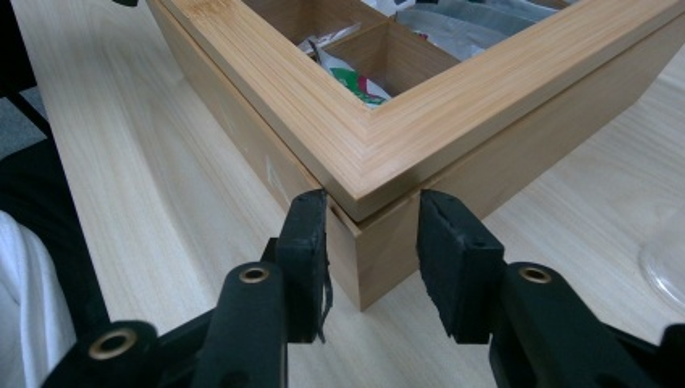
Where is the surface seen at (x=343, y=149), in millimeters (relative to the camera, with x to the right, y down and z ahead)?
(0, -12, 96)

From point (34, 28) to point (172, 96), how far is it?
0.665ft

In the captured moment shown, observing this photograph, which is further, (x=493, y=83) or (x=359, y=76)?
(x=359, y=76)

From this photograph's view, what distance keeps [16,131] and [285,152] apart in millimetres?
1557

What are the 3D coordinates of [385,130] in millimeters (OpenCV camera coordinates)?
(13, -18, 101)

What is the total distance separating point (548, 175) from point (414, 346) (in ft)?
0.410

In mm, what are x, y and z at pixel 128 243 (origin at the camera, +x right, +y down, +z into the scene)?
(-118, 27, 192)

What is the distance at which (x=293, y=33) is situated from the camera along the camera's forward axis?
0.704ft

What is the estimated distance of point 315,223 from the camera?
0.249ft

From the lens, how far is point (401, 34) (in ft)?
0.524

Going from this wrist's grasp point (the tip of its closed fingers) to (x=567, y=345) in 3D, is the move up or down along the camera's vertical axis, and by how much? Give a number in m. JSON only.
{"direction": "down", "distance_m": 0.016}

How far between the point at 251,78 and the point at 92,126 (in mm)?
214

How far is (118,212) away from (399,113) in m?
0.182

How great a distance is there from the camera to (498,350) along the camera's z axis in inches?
2.82

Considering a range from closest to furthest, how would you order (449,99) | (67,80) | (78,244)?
(449,99)
(78,244)
(67,80)

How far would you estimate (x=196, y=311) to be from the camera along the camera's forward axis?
16.8 cm

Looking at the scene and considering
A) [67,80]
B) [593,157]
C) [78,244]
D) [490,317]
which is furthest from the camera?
[67,80]

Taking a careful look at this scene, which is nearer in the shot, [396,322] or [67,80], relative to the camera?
[396,322]

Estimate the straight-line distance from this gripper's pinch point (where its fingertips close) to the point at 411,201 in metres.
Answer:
0.023

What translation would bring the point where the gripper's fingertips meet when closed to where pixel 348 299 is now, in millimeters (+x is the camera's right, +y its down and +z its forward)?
(-6, 44, 54)

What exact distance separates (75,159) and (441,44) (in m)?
0.240

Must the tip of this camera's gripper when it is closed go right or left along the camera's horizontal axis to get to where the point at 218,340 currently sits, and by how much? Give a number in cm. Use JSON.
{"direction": "left", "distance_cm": 2.7}

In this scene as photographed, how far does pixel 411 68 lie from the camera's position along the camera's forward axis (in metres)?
0.165

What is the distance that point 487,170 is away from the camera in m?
0.123

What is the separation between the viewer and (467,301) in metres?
0.074

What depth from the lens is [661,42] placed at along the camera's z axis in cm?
16.7

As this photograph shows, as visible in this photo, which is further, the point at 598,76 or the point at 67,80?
the point at 67,80
